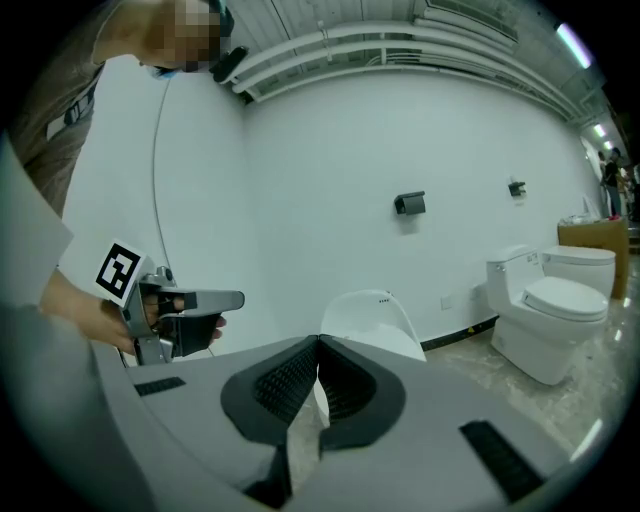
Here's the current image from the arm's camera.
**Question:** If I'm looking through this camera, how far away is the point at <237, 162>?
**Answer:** about 42.0 inches

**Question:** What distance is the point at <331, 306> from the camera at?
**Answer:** about 28.0 inches

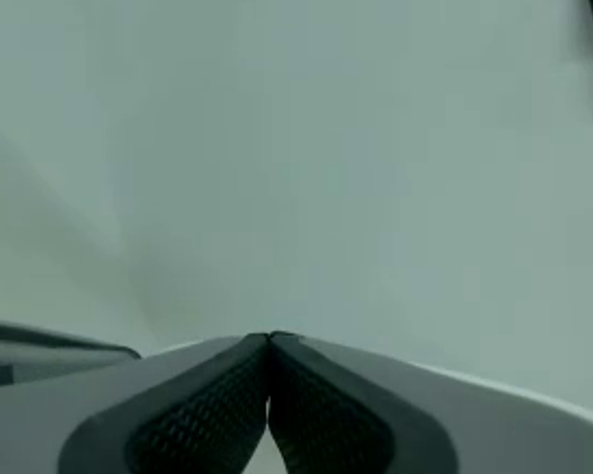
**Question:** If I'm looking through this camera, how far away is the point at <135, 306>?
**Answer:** about 34.1 inches

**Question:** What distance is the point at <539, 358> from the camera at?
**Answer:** about 20.8 inches

